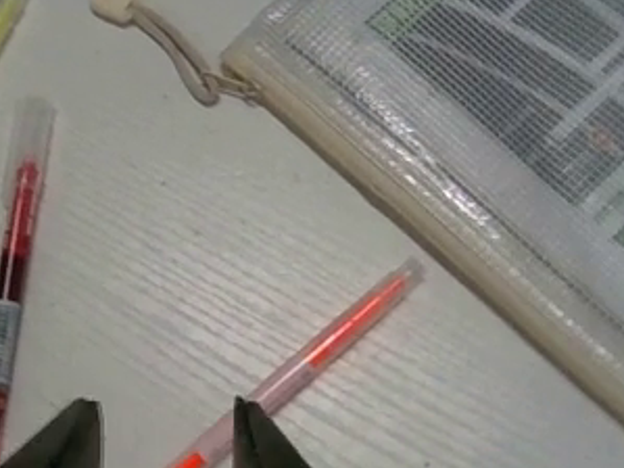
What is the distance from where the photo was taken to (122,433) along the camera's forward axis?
0.896 feet

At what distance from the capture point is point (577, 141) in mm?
315

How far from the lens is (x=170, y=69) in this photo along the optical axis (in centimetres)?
32.6

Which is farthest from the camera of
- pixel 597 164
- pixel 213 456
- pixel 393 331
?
pixel 597 164

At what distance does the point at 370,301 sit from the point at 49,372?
0.383 feet

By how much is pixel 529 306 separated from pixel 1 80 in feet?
0.72

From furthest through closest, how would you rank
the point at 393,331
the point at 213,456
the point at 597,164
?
the point at 597,164 → the point at 393,331 → the point at 213,456

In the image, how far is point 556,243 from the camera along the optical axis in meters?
0.30

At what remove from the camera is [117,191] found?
0.31 metres

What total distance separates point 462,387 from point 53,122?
0.18 metres

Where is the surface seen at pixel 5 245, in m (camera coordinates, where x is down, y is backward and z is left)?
(0.004, -0.290, 0.112)

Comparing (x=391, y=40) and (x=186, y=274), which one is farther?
(x=391, y=40)

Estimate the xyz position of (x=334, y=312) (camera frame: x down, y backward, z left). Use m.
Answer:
(0.028, -0.292, -0.008)

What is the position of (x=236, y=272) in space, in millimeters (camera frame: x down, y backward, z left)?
(14, -296, 28)

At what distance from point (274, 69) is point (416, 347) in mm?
118

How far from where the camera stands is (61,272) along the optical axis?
0.29 m

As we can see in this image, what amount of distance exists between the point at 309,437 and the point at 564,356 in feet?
0.29

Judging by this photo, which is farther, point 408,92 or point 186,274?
point 408,92

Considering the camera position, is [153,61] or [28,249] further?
[153,61]

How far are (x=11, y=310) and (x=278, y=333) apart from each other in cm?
9.6

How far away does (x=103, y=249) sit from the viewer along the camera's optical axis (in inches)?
11.73

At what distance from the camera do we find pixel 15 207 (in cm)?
29.5

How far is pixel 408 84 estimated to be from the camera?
1.046 ft
